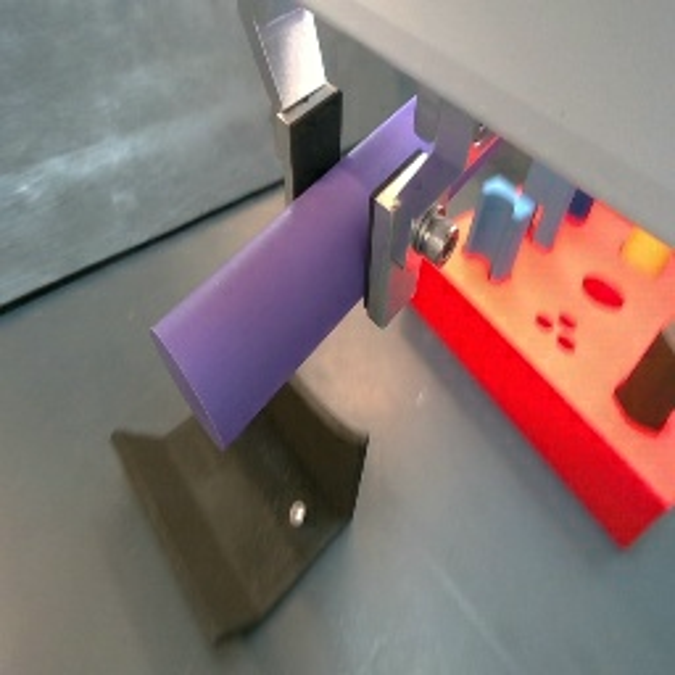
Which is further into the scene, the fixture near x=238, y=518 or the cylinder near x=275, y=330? fixture
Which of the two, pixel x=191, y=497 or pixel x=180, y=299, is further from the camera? pixel x=180, y=299
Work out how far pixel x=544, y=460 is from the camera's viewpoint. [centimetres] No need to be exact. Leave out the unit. 32
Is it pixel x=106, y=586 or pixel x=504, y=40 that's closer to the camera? pixel x=504, y=40
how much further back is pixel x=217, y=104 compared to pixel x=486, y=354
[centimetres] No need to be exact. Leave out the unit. 12
